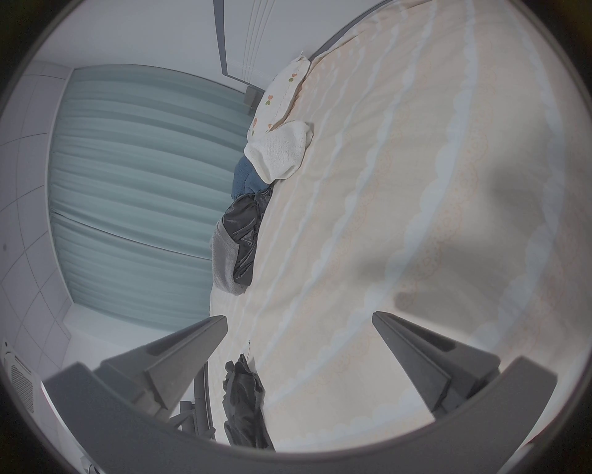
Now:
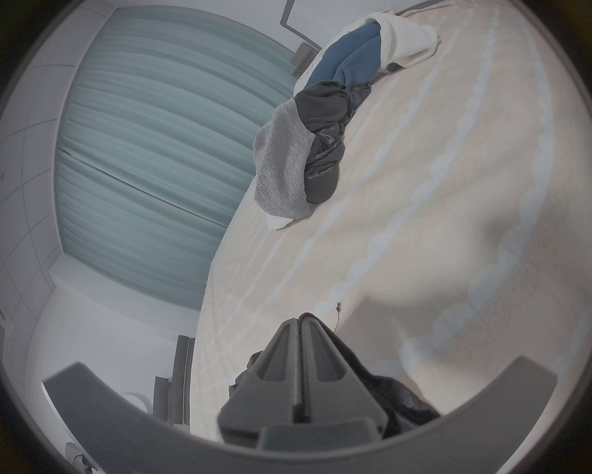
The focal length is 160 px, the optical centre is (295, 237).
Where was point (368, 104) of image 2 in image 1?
[268, 213]
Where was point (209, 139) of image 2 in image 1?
[187, 189]
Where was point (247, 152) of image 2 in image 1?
[222, 194]
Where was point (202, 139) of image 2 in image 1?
[181, 190]
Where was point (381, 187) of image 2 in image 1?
[258, 292]
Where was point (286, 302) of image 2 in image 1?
[239, 336]
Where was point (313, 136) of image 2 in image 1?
[237, 246]
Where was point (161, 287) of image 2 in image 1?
[169, 320]
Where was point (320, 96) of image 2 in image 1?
[237, 214]
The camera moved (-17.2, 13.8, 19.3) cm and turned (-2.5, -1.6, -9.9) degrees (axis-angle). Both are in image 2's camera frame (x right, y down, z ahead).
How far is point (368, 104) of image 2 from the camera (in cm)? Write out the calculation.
In image 1: (268, 213)
Lens distortion: too large to triangulate
Depth by eye: about 21.0 cm
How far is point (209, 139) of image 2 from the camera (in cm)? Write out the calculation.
In image 1: (187, 189)
Lens distortion: too large to triangulate
Depth by eye: about 109.2 cm
